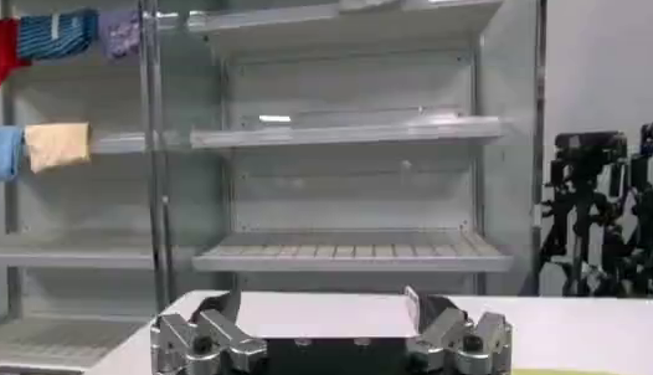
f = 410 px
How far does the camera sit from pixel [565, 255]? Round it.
1.3 m

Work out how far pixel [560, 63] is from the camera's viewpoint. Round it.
1.6 m

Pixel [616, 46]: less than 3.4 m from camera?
yes

